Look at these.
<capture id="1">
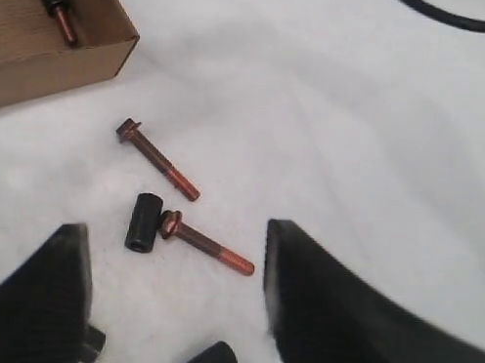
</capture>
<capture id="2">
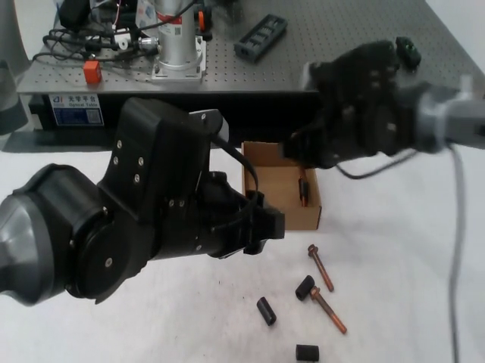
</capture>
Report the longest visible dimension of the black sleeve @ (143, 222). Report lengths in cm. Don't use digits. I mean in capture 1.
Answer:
Four centimetres.
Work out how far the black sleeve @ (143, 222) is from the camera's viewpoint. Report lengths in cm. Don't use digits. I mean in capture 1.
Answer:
Twenty-nine centimetres.
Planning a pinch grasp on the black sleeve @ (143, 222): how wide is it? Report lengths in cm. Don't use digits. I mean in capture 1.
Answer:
Two centimetres.
